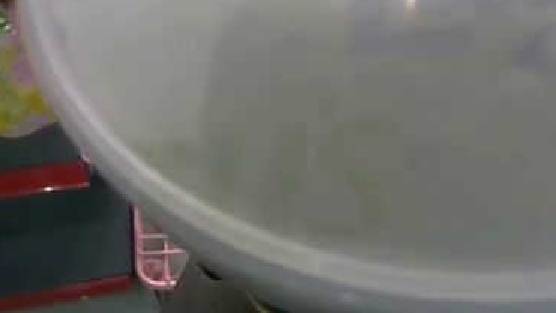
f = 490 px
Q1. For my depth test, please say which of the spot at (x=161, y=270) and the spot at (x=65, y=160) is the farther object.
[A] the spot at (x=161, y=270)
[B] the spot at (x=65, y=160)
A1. A

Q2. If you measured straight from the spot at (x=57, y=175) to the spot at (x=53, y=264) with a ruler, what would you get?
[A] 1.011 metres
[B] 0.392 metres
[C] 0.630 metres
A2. B

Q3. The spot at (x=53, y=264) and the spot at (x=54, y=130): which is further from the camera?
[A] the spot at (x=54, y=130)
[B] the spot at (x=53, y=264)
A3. B

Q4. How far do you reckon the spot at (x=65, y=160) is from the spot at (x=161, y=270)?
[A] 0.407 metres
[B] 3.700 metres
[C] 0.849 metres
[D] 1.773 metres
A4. A

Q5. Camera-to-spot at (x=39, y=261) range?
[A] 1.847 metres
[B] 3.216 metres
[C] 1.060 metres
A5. C

